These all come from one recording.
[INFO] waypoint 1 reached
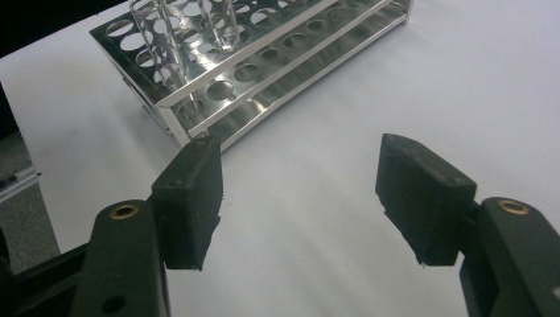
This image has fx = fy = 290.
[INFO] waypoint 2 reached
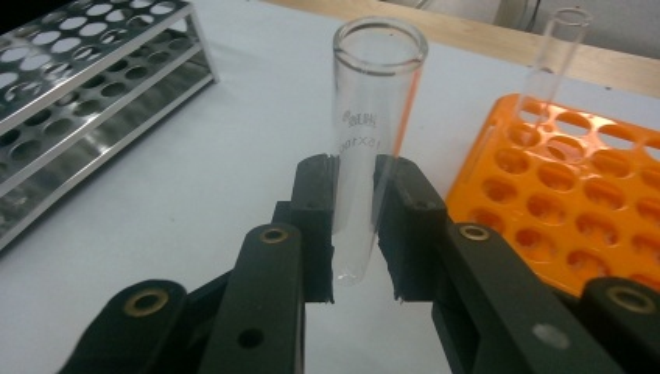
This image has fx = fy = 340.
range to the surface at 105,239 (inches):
8.8
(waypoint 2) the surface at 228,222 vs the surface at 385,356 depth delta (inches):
2.1
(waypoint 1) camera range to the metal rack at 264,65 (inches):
7.8
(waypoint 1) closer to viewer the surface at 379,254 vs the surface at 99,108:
surface at 379,254
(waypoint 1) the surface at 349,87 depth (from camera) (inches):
9.3
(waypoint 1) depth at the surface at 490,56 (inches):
9.4
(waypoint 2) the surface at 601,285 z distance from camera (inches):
2.4
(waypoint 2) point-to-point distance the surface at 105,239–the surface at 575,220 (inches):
10.8
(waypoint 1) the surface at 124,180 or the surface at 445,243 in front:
surface at 445,243
